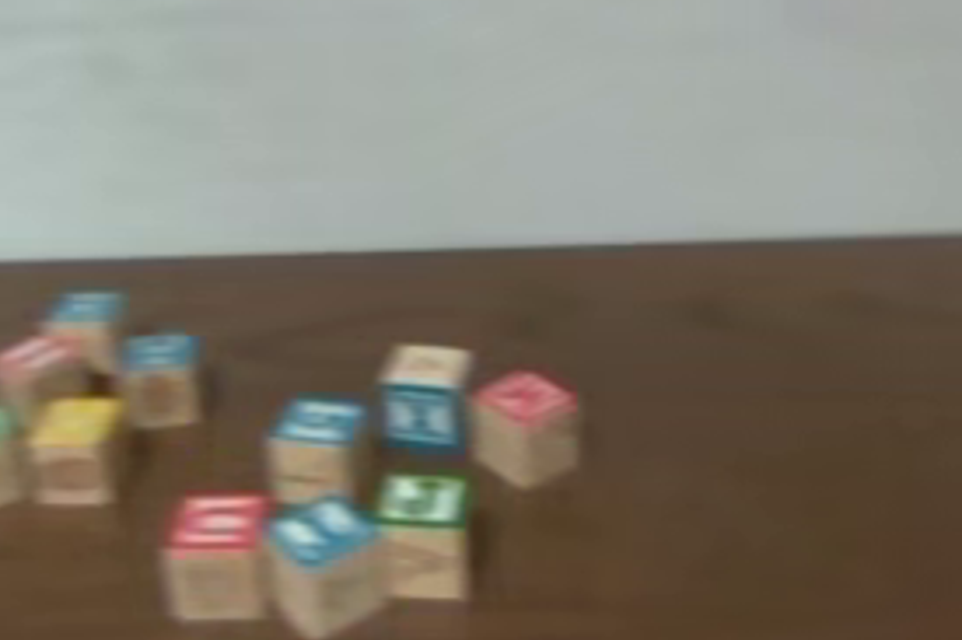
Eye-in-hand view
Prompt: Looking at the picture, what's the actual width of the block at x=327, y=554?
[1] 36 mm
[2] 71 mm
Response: 1

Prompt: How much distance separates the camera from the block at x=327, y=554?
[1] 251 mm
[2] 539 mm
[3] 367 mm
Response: 3

